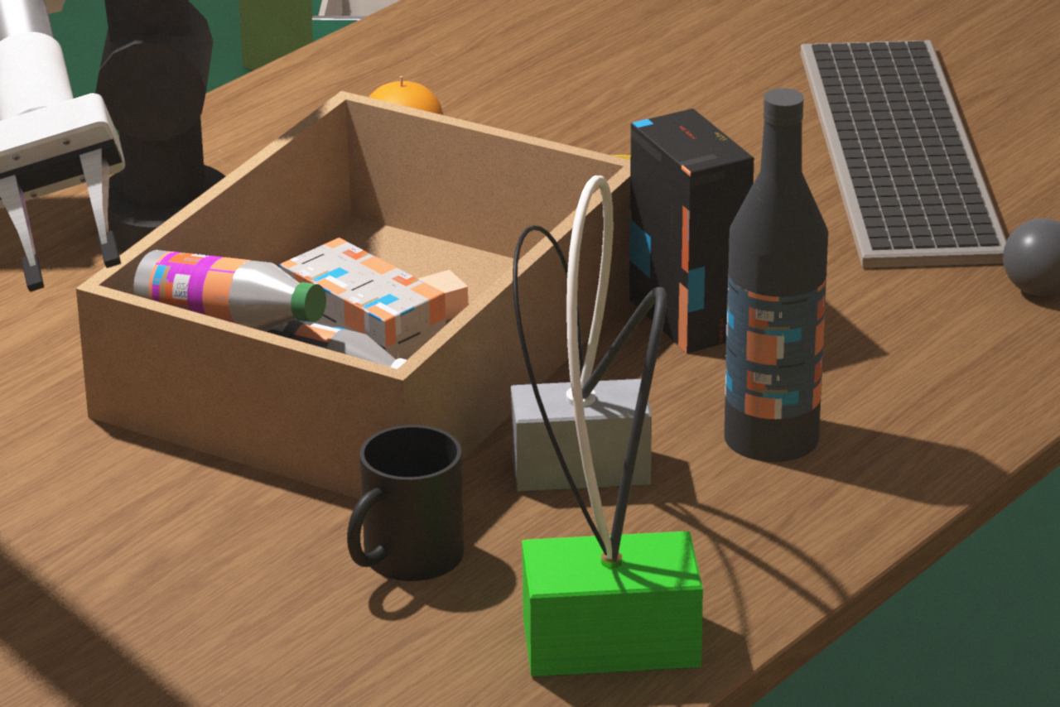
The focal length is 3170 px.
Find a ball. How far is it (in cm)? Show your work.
Pixel: (1034, 257)
Edge pixels: (1031, 220), (1031, 294)
Size in the image = 294 - 220 = 74 px
Real size ≈ 6.3 cm
Depth = focal length * real size / size in the image = 3170 * 6.3 / 74 = 269.9 cm
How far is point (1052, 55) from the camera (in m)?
3.13
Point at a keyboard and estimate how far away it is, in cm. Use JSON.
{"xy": [902, 156], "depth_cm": 291.2}
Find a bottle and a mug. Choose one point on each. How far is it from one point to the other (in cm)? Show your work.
Bottle: at (228, 289), depth ≈ 247.5 cm
Mug: at (409, 504), depth ≈ 232.6 cm
Gap in the image plane ≈ 21.8 cm
Depth gap = 247.5 - 232.6 = 14.9 cm
Straight-line distance = sqrt(gap in the image plane^2 + depth gap^2) = sqrt(21.8^2 + 14.9^2) = 26.4 cm
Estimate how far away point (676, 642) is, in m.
2.25
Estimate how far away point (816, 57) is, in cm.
309.3
